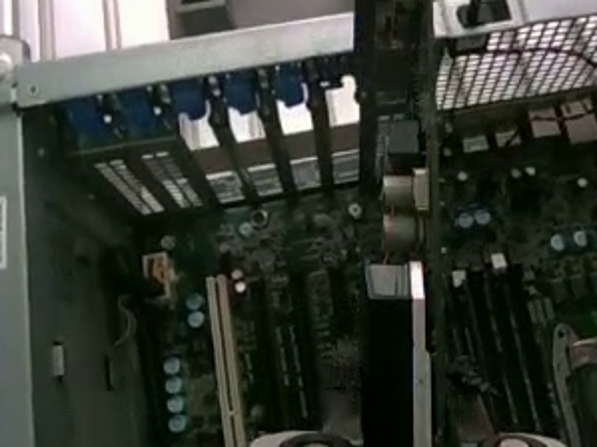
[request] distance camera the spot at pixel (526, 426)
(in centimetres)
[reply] around 38.7 centimetres
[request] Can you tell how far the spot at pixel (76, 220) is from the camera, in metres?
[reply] around 0.337 metres
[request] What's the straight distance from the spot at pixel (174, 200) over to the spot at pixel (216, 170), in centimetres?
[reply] around 4.1 centimetres
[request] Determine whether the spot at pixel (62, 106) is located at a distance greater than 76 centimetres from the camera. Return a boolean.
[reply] false
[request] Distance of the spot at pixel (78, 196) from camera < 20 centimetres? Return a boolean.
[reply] false
